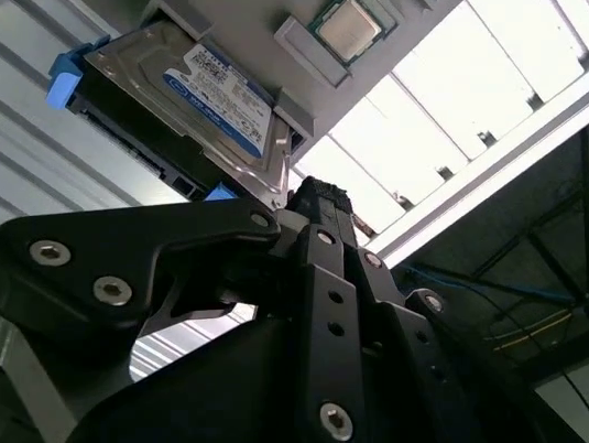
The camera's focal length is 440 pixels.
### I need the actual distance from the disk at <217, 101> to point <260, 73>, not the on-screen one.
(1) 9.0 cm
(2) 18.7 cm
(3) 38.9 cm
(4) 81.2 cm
(1) 9.0 cm

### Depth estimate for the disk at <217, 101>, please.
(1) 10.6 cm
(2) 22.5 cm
(2) 22.5 cm

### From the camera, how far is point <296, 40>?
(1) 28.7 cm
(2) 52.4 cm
(1) 28.7 cm

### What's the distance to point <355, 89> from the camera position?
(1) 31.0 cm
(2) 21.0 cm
(1) 31.0 cm

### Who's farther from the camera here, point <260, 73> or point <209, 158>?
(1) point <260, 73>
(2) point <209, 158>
(1) point <260, 73>

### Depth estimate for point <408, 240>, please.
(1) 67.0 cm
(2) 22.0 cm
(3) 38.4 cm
(3) 38.4 cm

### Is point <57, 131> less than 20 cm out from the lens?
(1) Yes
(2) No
(2) No

